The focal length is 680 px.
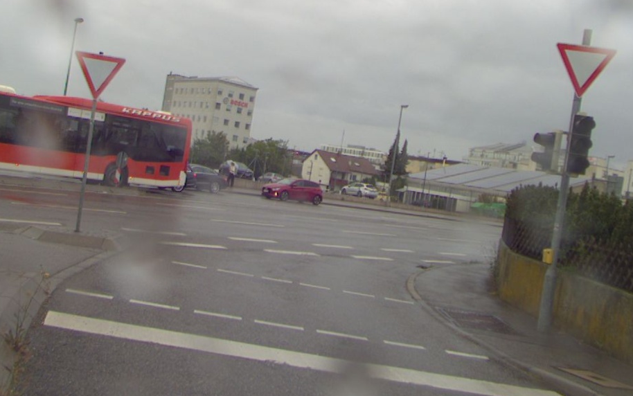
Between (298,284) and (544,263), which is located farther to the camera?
(544,263)

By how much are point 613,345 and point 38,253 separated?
803cm

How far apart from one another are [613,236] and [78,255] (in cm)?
788

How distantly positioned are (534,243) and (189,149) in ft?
60.1

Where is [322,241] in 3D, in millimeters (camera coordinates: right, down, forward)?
(137, 1207, 20169)

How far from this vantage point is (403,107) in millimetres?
54650

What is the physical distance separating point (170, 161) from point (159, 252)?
16.5 m

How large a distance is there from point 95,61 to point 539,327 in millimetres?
8055

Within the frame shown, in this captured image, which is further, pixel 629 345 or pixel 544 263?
pixel 544 263

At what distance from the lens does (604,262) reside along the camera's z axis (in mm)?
10353

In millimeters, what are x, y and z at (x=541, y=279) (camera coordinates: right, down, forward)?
(3679, 1267, 11649)

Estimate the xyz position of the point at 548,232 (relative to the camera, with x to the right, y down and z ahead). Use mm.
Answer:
(3851, 541, 11825)

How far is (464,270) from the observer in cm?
1851

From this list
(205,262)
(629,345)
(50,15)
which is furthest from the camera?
(205,262)

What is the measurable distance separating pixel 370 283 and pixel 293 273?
4.90 ft

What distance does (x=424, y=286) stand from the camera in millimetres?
13589

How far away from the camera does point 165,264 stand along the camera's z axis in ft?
34.5

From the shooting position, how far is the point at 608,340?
367 inches

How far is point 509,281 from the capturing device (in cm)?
1300

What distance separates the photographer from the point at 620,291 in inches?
371

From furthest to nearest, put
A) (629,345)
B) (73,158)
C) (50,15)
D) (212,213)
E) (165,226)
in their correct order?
(73,158) → (212,213) → (165,226) → (50,15) → (629,345)

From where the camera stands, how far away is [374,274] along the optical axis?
1457cm

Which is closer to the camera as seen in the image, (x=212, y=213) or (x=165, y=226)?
(x=165, y=226)
